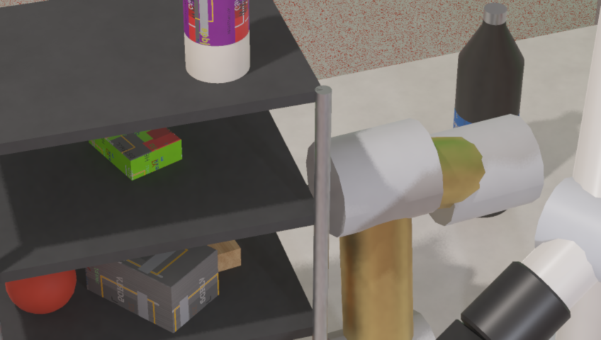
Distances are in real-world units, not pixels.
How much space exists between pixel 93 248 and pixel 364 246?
300mm

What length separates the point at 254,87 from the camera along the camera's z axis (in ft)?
5.130

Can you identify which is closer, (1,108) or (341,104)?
(1,108)

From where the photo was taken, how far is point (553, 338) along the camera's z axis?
76.67 inches

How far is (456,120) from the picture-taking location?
2.299 meters

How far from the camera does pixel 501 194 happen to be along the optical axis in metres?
1.832

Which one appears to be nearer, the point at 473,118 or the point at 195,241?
the point at 195,241

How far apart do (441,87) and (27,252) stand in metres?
1.148

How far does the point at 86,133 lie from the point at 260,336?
324 millimetres

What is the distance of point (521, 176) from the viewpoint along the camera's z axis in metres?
1.833

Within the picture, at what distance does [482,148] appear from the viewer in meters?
1.824

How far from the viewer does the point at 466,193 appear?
1.808 m

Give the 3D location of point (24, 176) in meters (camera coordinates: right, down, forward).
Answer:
(-0.274, 0.006, 1.693)

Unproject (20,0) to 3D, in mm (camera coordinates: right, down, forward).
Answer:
(-698, -422, 4244)

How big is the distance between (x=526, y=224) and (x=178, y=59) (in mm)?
879

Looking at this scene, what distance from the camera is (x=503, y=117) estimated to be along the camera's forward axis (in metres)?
1.871

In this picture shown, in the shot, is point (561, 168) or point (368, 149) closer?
point (368, 149)
